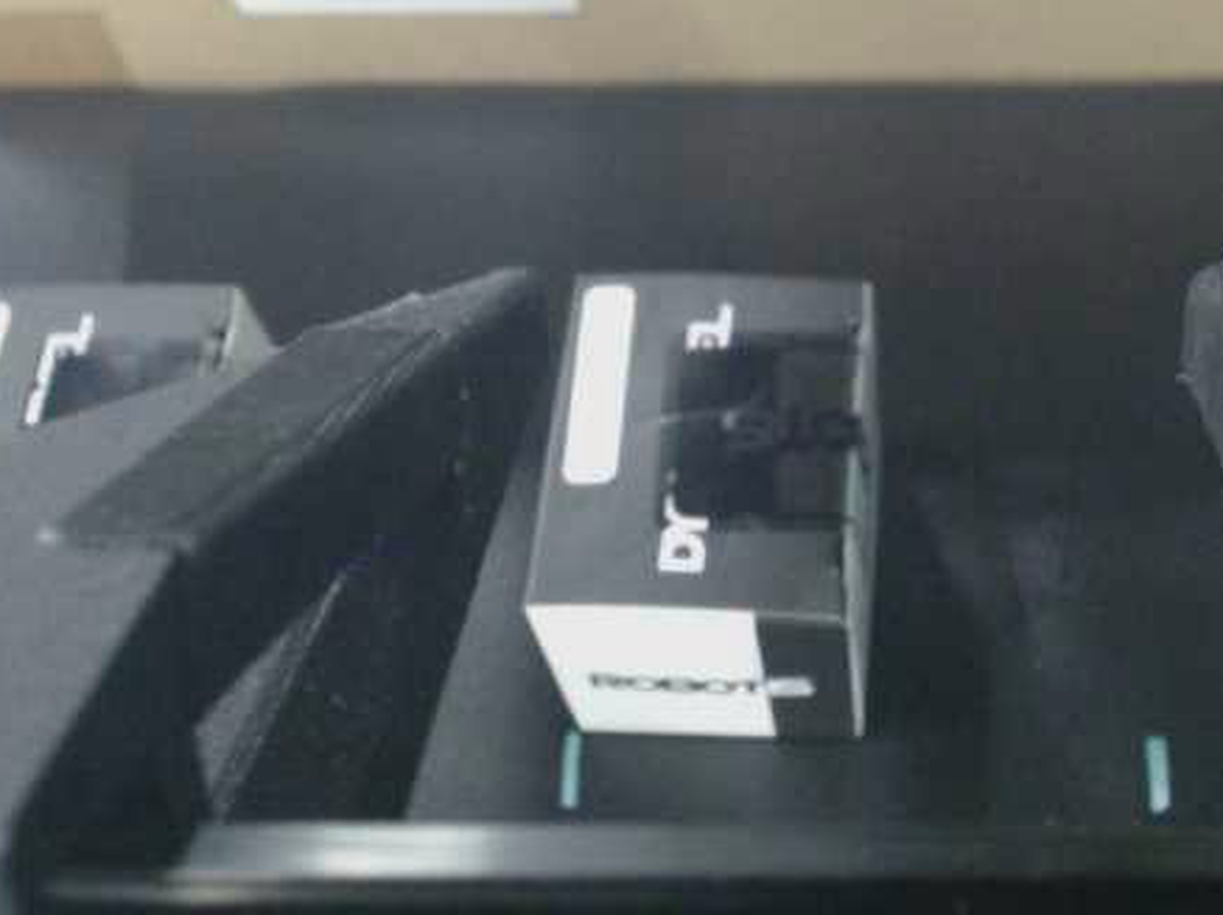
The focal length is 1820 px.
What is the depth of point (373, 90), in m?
0.403
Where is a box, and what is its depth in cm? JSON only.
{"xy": [709, 507], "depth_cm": 28.1}
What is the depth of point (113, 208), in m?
0.388
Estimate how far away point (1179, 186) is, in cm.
38.6
